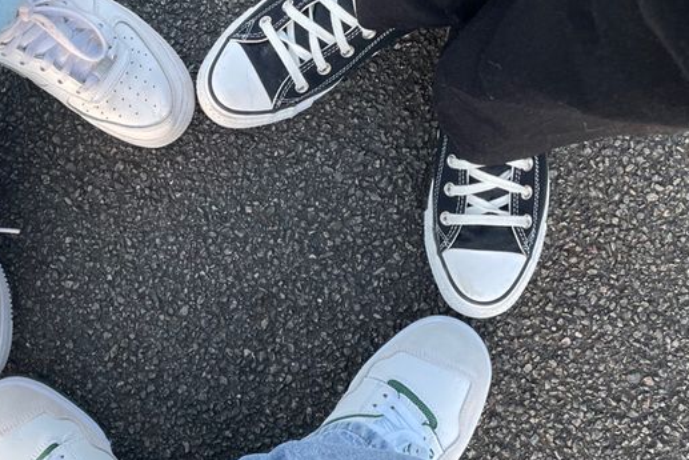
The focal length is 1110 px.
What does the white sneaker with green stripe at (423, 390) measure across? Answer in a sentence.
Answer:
Edge to edge, the white sneaker with green stripe at (423, 390) spans 10.5 cm.
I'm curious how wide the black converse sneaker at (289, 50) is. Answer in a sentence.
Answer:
The physical width of the black converse sneaker at (289, 50) comes out to 9.3 cm.
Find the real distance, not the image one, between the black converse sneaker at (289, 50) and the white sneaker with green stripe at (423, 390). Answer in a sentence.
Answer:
The actual distance between the black converse sneaker at (289, 50) and the white sneaker with green stripe at (423, 390) is close to 29.9 cm.
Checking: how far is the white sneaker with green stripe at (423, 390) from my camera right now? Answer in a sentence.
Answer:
The white sneaker with green stripe at (423, 390) is at a depth of 88.8 cm.
